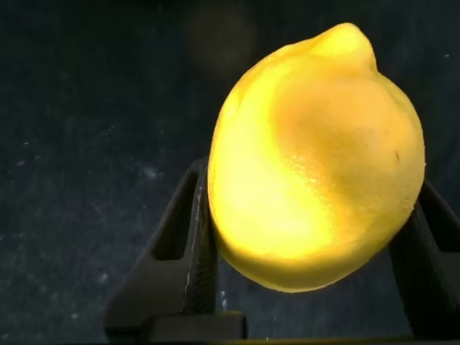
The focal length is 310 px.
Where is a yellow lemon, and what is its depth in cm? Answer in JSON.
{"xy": [316, 152], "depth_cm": 7.3}
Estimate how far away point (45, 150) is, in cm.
12.4
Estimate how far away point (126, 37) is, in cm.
12.3
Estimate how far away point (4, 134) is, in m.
0.120
